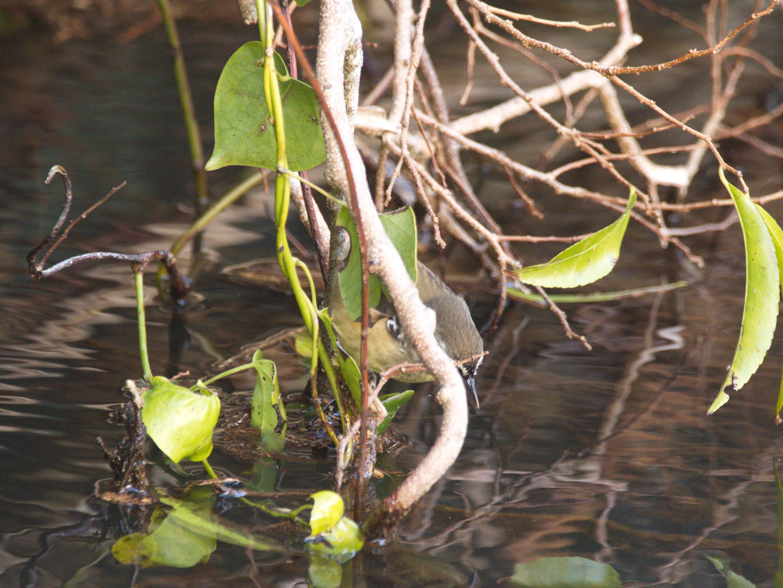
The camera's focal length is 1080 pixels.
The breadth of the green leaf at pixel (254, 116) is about 4 centimetres.
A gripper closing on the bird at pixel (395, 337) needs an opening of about 5 centimetres.
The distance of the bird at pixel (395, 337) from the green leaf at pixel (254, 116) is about 11 centimetres.
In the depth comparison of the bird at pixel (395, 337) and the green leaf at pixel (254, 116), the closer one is the green leaf.
